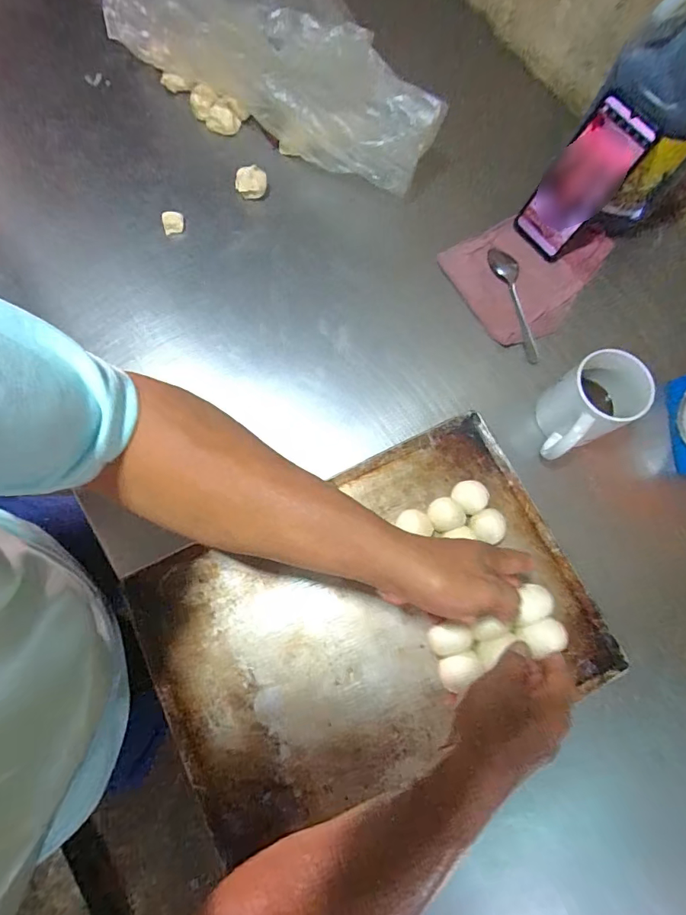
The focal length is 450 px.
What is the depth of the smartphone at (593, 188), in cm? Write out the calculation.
Opposite edges: (637, 115), (533, 248)
Real span across the line of sight ≈ 20.5 cm
Span in pixels = sqrt((637 - 533)^2 + (248 - 115)^2) = 169 px
Distance from the camera = focal length * real span / span in pixels = 450 * 20.5 / 169 = 54.6 cm
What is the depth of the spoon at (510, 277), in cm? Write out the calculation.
Opposite edges: (493, 248), (537, 361)
Real span across the line of sight ≈ 15.9 cm
Span in pixels = sqrt((537 - 493)^2 + (361 - 248)^2) = 121 px
Distance from the camera = focal length * real span / span in pixels = 450 * 15.9 / 121 = 59.1 cm
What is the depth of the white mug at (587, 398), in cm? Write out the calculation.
Opposite edges: (536, 425), (648, 369)
Real span across the line of sight ≈ 14.1 cm
Span in pixels = sqrt((648 - 536)^2 + (425 - 369)^2) = 125 px
Distance from the camera = focal length * real span / span in pixels = 450 * 14.1 / 125 = 50.8 cm
